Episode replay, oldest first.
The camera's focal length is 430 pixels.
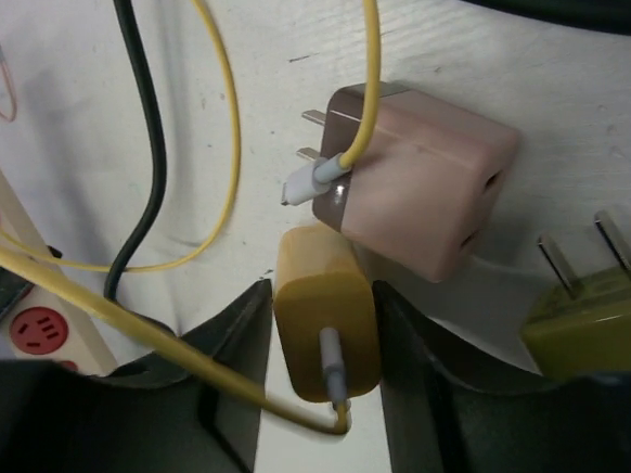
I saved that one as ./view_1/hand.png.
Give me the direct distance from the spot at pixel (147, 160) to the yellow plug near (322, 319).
~17.4 centimetres.
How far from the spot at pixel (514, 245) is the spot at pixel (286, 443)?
~19.7 centimetres.
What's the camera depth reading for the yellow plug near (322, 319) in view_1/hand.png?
~11.5 centimetres.
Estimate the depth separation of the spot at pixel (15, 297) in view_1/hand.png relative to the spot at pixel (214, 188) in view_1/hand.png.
~7.9 centimetres.
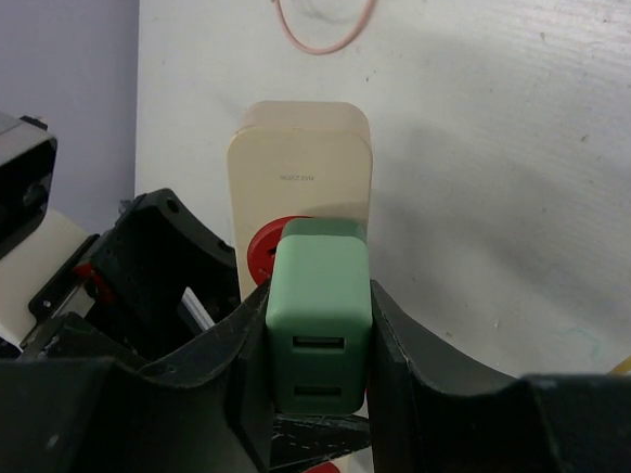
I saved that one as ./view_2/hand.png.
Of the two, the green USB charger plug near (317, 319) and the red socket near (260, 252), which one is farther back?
The red socket.
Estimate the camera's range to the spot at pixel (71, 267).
~17.2 centimetres.
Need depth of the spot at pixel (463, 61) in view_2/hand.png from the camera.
~19.1 centimetres.
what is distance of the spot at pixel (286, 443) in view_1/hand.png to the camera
~25.4 centimetres.
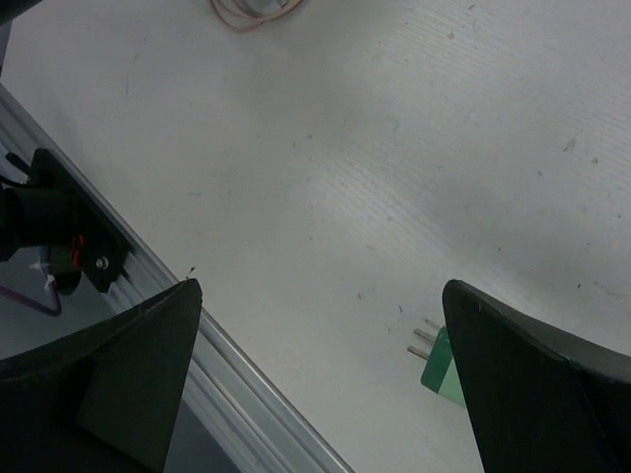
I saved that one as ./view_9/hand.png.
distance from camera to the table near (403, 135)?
~28.0 centimetres.
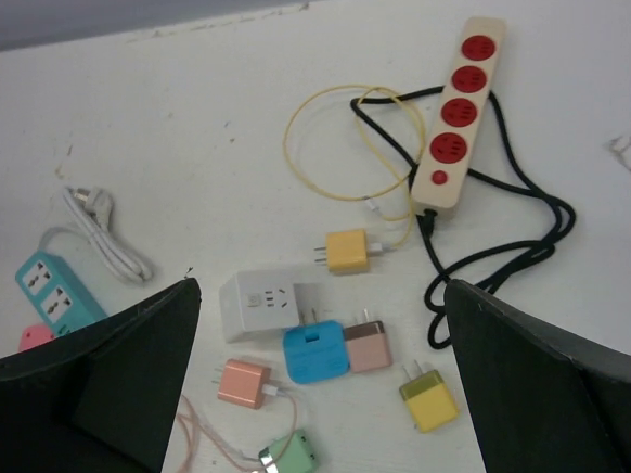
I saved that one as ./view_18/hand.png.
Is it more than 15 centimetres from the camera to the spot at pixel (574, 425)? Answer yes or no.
No.
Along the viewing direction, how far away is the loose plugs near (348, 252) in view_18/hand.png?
~44.1 centimetres.
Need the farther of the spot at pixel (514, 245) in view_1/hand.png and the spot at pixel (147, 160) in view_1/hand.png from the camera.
The spot at pixel (147, 160) in view_1/hand.png.
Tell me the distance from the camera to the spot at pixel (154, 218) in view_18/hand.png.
~54.5 centimetres.
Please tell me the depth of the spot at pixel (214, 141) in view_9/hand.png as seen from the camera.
~37.3 centimetres.
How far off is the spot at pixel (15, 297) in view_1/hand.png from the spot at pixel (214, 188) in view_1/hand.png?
~18.3 centimetres.
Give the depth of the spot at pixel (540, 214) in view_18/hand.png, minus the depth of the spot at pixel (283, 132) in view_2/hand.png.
30.4 centimetres.
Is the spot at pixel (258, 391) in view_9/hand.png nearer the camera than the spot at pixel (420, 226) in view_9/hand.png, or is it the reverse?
The spot at pixel (420, 226) in view_9/hand.png.
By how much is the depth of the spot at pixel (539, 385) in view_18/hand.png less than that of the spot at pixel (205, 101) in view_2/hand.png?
30.9 centimetres.
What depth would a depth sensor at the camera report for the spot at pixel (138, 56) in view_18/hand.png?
~64.1 centimetres.
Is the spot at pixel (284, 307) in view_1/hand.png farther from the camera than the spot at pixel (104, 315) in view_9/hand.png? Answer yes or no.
No.
